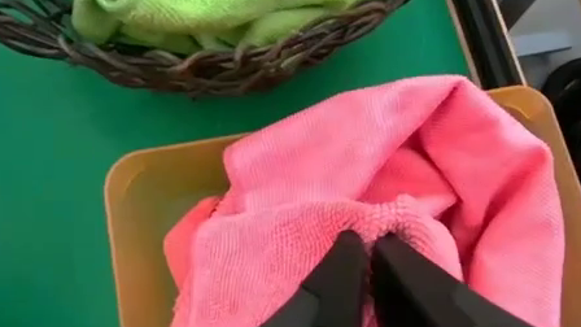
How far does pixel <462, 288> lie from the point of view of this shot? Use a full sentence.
Pixel <462, 288> appears at a camera distance of 2.7 inches.
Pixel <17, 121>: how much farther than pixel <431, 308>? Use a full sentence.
The additional distance from the camera to pixel <17, 121>, beyond pixel <431, 308>, is 9.5 inches.
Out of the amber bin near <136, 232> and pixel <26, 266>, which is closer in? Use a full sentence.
Measured from the camera, the closer of the amber bin near <136, 232> and pixel <26, 266> is the amber bin near <136, 232>.
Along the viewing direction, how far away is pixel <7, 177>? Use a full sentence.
Along the camera's viewing axis, pixel <7, 177> is 11.4 inches out.
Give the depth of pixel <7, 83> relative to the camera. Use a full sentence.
In camera coordinates, pixel <7, 83> has a depth of 12.3 inches.
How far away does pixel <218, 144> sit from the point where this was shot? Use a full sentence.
Relative to the camera, pixel <218, 144> sits at a depth of 9.4 inches.
